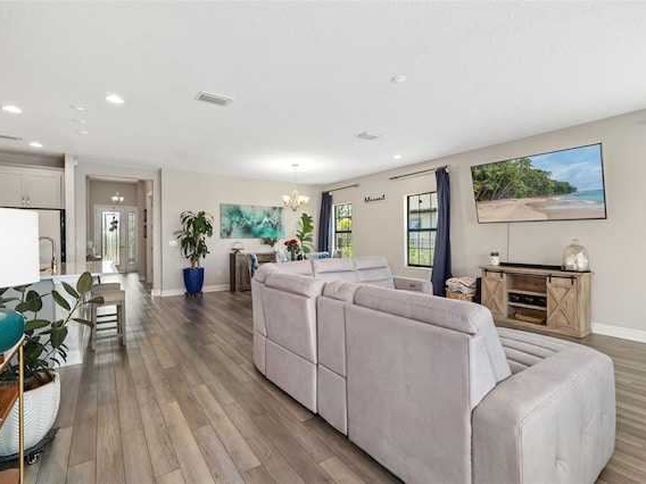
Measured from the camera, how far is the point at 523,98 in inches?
133

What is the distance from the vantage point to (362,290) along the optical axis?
189 cm

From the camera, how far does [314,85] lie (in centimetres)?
307

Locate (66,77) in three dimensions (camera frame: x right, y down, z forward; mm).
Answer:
(-2357, -1510, 2898)

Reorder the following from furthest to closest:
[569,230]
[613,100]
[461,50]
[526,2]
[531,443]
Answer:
[569,230]
[613,100]
[461,50]
[526,2]
[531,443]

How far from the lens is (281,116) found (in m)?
3.84

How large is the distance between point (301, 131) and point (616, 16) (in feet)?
10.6

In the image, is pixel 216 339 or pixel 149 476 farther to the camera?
pixel 216 339

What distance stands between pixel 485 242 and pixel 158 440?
205 inches

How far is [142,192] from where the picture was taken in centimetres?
983

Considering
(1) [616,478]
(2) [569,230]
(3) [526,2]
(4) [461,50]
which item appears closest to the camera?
(1) [616,478]

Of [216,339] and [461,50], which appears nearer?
[461,50]

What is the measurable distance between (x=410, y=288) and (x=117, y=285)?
395 cm

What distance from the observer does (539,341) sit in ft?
6.58

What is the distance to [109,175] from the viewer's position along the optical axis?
21.1 feet

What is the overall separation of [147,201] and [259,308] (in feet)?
24.5

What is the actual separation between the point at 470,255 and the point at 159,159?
6.04 meters

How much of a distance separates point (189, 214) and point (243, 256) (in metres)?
1.55

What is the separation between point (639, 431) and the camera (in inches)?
80.9

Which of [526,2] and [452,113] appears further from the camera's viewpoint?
[452,113]

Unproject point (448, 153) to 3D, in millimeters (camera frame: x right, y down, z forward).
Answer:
(2298, -1609, 5734)

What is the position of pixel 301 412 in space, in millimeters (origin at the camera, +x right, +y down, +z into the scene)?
(-153, 1252, 2297)

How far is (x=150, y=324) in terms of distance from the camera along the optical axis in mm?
4642
